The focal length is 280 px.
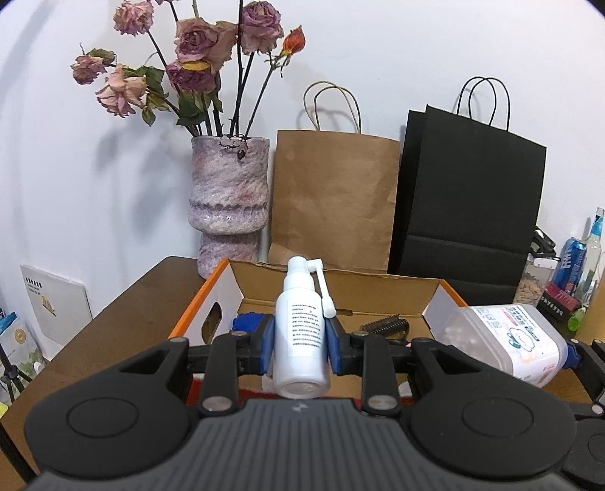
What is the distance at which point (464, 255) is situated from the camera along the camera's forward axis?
0.399 m

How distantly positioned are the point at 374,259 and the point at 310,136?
0.225 meters

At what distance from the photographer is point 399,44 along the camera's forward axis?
15.18 inches

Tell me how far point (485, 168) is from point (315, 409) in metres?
0.444

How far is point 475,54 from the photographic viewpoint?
367 millimetres

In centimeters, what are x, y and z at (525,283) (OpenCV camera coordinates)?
(43.3, 6.2, 41.5)

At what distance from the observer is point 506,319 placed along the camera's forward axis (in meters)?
0.133

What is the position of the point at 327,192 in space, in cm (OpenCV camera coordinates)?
(4.2, -9.4, 44.0)

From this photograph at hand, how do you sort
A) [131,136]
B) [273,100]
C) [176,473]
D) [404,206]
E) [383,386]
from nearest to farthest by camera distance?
[176,473] → [383,386] → [404,206] → [273,100] → [131,136]

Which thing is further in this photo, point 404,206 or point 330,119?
point 330,119

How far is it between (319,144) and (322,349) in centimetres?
37.1

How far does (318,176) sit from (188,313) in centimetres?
29.3

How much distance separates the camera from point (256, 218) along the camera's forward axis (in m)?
0.427

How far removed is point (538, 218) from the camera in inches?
18.48

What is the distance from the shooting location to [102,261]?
0.606 m

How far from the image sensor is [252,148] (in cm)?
38.4

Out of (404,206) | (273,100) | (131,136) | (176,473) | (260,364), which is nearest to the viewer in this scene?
(176,473)

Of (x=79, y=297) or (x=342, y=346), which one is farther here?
(x=79, y=297)

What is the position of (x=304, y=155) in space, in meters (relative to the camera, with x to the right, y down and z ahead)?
(0.005, -0.156, 0.438)

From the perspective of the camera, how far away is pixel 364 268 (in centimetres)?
45.5

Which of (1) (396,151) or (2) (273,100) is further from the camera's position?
(2) (273,100)

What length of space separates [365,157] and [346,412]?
415 millimetres

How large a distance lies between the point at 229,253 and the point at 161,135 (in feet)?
0.974
